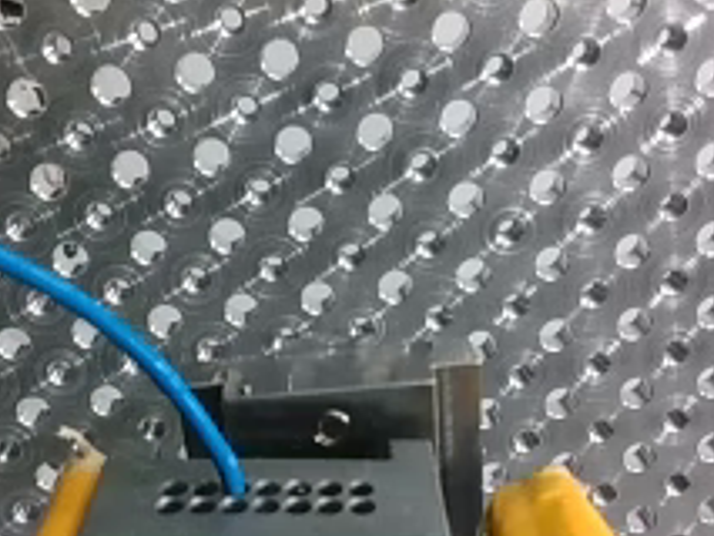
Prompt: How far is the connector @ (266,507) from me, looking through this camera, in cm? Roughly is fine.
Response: ~11 cm

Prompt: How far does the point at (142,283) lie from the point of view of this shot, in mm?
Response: ~251 mm

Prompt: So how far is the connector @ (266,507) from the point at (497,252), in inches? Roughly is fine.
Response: ~6 in

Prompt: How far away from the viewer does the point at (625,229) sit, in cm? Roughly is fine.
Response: ~25 cm

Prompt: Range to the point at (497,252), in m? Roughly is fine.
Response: ~0.25 m

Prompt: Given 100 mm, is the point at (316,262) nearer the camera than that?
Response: no

